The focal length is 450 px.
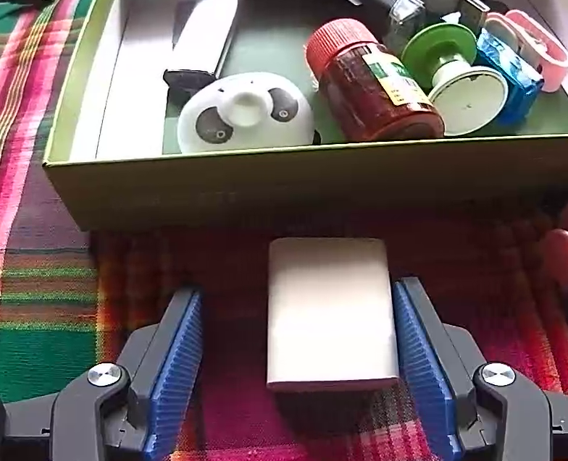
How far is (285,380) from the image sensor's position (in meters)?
0.10

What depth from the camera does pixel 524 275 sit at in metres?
0.14

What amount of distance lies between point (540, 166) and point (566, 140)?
14mm

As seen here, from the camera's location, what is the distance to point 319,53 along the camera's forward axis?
0.15 meters

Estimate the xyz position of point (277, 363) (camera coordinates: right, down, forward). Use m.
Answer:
(-0.002, 0.032, 0.104)

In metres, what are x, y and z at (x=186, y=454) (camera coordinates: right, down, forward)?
(-0.026, 0.061, 0.108)

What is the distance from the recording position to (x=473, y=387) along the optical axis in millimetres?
77

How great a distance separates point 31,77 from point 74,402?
165 millimetres

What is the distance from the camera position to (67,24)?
0.640ft

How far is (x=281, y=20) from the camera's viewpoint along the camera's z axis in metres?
0.19

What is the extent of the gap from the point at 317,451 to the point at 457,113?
0.398 ft

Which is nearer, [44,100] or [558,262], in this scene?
[558,262]

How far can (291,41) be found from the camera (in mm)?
186

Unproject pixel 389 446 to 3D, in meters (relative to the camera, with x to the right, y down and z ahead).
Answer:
(0.028, 0.060, 0.111)

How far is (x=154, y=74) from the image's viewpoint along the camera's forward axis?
174mm

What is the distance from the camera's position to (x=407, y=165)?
123 millimetres

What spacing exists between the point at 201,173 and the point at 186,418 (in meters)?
0.07

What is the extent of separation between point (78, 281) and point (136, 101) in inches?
3.00

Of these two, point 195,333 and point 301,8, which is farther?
point 301,8

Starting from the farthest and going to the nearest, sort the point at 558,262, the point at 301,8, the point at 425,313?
1. the point at 301,8
2. the point at 558,262
3. the point at 425,313

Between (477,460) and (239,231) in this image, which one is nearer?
(477,460)

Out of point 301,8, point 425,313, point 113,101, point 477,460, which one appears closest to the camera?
point 477,460

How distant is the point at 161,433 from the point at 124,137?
113 mm
